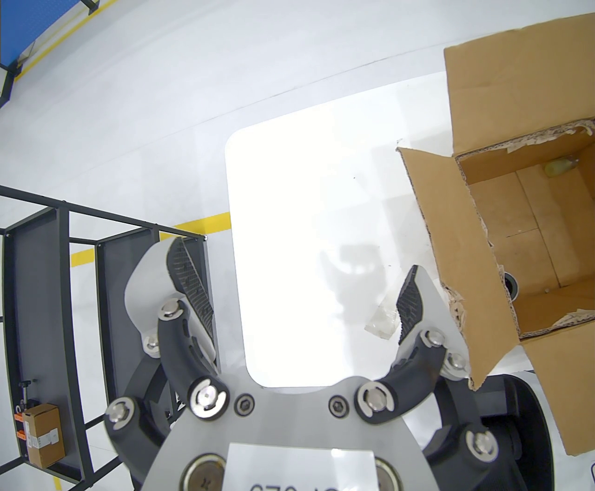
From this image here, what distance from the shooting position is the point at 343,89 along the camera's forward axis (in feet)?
3.754

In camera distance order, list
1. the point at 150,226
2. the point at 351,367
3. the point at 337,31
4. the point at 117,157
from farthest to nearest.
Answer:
the point at 117,157 → the point at 337,31 → the point at 150,226 → the point at 351,367

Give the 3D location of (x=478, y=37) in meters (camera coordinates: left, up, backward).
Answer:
(-0.960, 1.074, -0.989)

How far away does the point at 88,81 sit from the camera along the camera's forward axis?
171.8cm

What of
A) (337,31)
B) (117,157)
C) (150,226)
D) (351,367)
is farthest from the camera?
(117,157)

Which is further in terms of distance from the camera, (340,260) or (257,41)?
(257,41)

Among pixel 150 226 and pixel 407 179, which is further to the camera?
pixel 150 226

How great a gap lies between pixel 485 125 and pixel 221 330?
1.216 metres

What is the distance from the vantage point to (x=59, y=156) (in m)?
1.706

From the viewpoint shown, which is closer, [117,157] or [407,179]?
[407,179]

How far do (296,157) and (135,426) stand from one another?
0.507 metres

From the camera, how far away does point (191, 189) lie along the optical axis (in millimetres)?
1302

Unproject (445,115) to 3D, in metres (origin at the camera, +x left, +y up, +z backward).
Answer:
(-0.313, 0.269, -0.424)

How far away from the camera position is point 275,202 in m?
0.497

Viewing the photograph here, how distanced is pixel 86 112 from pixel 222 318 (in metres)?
2.016

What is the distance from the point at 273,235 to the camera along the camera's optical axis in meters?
0.490

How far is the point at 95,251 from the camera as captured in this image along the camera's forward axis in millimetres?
999

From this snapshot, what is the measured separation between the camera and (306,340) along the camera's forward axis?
0.447 m

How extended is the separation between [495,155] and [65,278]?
96.5cm

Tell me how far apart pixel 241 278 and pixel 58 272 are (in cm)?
55.5

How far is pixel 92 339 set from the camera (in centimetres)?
139.0

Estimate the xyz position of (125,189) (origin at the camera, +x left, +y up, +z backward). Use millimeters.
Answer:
(1096, 402, -1452)

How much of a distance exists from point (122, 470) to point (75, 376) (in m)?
1.348
